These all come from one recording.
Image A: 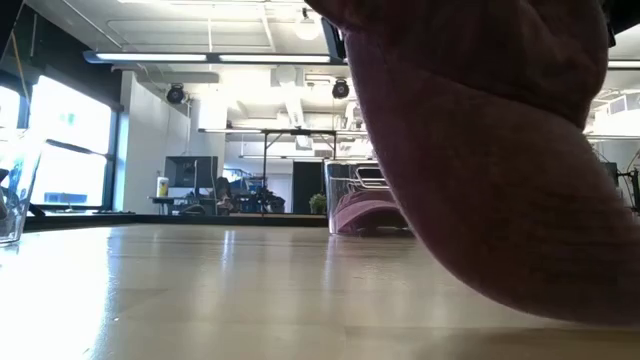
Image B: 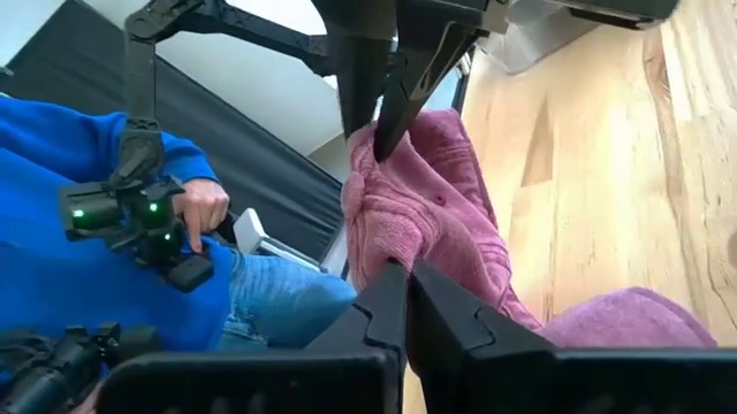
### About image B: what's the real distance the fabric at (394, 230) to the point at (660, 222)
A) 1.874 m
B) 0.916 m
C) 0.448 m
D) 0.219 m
D) 0.219 m

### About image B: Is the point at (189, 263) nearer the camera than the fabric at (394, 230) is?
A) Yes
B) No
B) No

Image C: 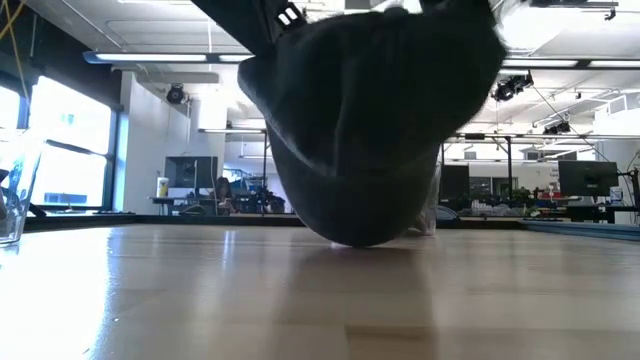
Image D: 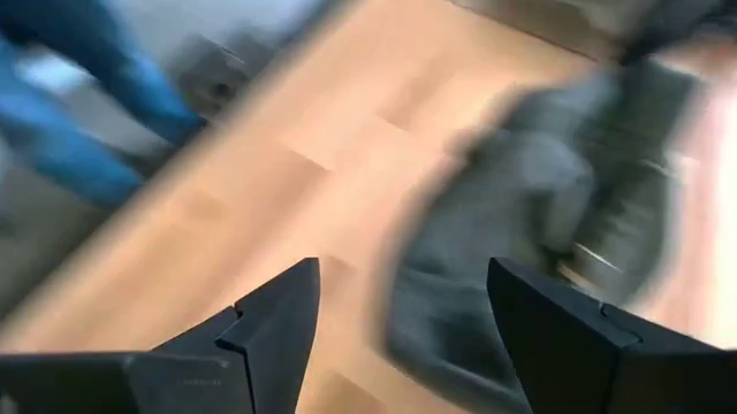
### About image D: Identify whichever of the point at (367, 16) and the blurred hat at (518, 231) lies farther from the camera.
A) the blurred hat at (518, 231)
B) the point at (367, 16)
B) the point at (367, 16)

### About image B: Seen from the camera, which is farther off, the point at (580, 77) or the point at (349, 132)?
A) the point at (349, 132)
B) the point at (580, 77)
B) the point at (580, 77)

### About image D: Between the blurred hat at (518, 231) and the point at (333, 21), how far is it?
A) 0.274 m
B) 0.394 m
A) 0.274 m

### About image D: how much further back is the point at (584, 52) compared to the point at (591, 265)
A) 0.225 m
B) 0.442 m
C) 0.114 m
C) 0.114 m

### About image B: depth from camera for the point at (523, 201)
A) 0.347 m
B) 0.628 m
A) 0.347 m

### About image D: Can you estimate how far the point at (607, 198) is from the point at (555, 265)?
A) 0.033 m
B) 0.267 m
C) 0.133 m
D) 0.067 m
D) 0.067 m

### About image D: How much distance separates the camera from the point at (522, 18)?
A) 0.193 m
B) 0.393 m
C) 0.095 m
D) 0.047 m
B) 0.393 m

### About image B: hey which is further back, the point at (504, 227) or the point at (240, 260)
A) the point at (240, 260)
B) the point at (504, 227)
A) the point at (240, 260)

